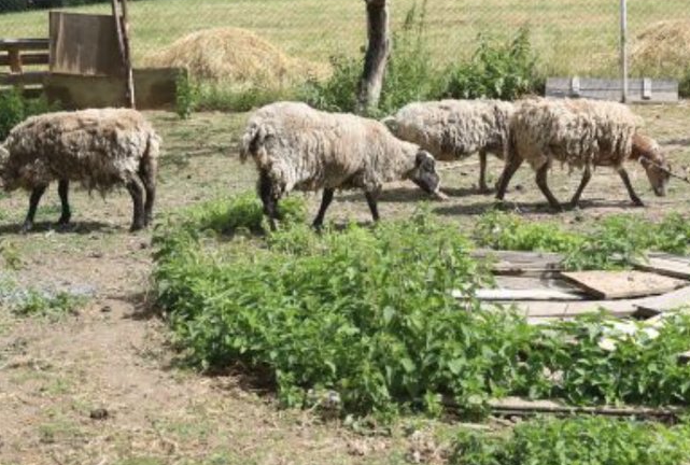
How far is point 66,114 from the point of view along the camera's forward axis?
41.8ft

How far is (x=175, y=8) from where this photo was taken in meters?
46.5

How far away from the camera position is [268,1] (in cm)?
4906

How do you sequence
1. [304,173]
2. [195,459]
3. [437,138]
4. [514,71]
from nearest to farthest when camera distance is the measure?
1. [195,459]
2. [304,173]
3. [437,138]
4. [514,71]

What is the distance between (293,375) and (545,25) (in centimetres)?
2928

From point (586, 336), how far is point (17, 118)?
13.7 meters

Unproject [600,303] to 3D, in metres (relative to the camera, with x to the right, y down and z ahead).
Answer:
(1.64, 0.45, 8.32)

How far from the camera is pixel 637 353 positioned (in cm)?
698

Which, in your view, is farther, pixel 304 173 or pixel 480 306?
pixel 304 173

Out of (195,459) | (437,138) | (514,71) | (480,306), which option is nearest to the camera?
(195,459)

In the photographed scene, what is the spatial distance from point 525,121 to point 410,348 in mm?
6375

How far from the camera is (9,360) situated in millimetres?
7865

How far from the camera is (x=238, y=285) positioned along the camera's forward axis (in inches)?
319

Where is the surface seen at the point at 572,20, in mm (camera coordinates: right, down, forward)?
(6390, -5950, 36099)

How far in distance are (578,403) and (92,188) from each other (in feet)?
23.0

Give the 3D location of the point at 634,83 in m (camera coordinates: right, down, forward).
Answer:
(4.78, -2.46, 21.19)

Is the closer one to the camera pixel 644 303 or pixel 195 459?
pixel 195 459

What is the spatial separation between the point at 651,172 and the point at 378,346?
23.2 ft

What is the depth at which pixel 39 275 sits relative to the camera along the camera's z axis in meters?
10.2

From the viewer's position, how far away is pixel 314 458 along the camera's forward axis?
20.9 feet

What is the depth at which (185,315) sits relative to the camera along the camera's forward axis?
8.34 meters

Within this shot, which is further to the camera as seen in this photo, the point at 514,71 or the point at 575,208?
the point at 514,71

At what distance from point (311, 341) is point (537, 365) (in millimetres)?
1258
